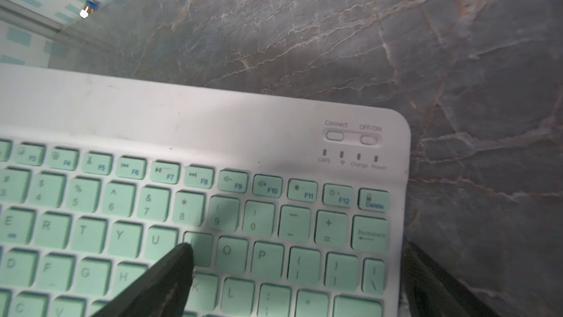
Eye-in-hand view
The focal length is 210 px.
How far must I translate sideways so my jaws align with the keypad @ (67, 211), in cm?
left: 11.6 cm

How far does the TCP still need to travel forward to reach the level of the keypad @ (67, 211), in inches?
approximately 0.7 in

